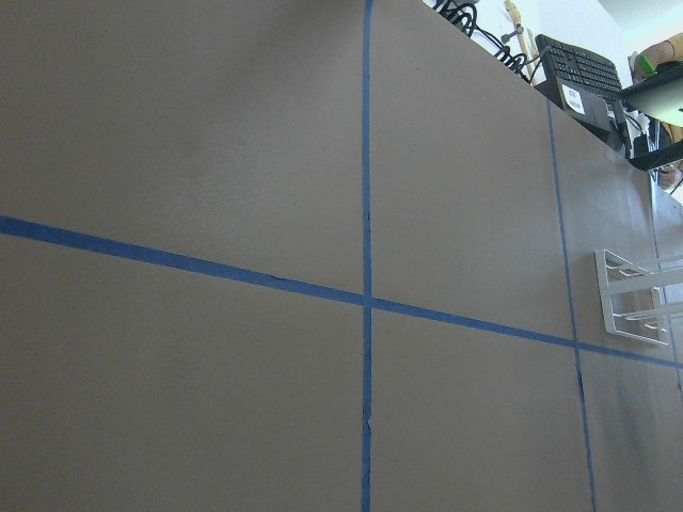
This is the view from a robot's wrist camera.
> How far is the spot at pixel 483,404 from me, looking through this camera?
52.3 cm.
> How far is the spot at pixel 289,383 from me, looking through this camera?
37.5 cm.
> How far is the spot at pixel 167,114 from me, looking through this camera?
35.8 cm.
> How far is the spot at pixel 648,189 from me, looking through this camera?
105.3 cm.
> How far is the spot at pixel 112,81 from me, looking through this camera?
33.7 cm.
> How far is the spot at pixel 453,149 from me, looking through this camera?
59.3 cm.
